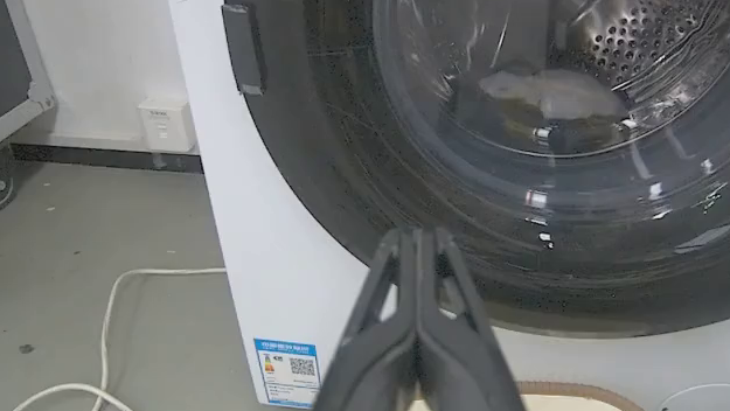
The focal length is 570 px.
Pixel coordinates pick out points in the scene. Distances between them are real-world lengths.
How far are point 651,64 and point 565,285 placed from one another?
0.184 metres

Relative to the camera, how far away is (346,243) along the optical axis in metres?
0.478

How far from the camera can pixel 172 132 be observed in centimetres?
117.2

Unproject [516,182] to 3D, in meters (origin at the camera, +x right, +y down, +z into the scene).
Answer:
(0.128, -0.019, 0.473)

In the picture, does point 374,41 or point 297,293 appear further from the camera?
point 297,293

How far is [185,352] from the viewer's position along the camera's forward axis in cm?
81.4

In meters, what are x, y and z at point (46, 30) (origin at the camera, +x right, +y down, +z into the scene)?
(-0.598, -0.328, 1.124)

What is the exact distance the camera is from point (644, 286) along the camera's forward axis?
0.422 m

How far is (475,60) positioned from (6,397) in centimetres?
74.0

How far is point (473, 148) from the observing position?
474 millimetres

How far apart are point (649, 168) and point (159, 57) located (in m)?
0.935

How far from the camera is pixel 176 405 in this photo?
29.11 inches

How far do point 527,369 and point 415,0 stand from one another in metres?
0.373

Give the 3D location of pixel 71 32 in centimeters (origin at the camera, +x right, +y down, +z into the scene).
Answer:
(-54.4, -32.3, 111.1)

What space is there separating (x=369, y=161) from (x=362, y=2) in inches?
4.57

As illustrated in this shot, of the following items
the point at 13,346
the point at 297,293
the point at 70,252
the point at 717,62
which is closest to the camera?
the point at 717,62

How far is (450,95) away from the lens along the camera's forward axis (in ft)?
1.520

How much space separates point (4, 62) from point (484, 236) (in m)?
1.009

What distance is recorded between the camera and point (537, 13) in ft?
1.386

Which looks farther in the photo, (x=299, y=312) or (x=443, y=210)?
(x=299, y=312)

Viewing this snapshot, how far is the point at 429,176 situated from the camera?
0.458 meters

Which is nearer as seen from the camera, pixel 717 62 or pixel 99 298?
pixel 717 62

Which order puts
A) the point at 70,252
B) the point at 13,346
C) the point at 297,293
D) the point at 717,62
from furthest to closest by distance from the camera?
the point at 70,252
the point at 13,346
the point at 297,293
the point at 717,62
